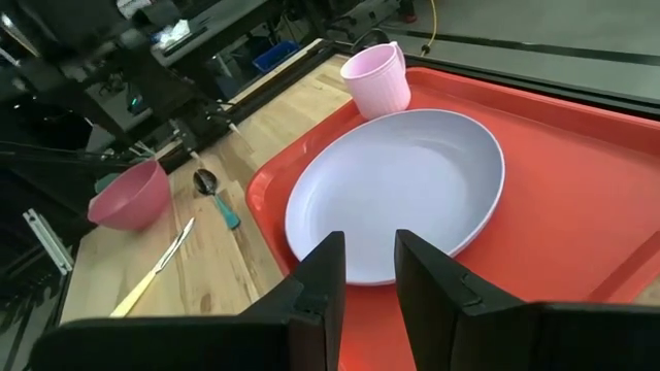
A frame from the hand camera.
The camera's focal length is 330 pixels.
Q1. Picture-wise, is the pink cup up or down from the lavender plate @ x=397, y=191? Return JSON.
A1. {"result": "up"}

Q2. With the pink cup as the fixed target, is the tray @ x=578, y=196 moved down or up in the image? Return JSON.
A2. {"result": "up"}

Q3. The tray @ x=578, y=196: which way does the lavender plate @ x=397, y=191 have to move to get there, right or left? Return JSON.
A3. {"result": "right"}

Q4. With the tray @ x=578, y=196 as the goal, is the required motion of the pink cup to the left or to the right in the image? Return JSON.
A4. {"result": "right"}

